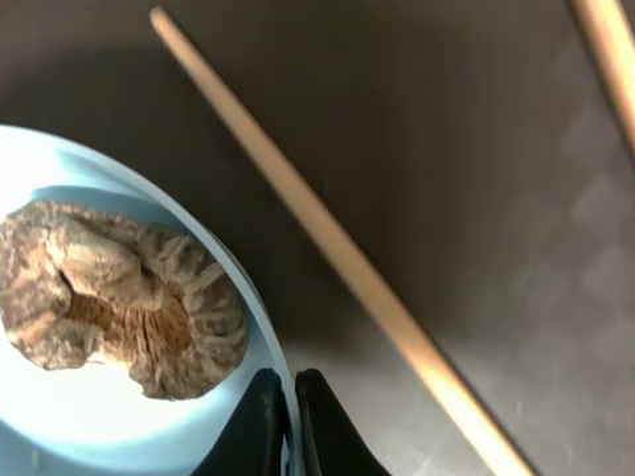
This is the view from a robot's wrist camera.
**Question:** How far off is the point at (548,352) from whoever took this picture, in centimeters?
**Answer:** 11.6 centimeters

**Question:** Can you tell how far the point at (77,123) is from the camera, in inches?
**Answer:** 4.7 inches

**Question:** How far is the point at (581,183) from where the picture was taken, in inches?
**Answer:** 4.4 inches

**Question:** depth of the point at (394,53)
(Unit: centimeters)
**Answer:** 11.3 centimeters

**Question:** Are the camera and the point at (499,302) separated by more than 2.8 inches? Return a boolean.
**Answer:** True

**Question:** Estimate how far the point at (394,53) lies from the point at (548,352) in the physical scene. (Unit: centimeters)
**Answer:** 8.8 centimeters

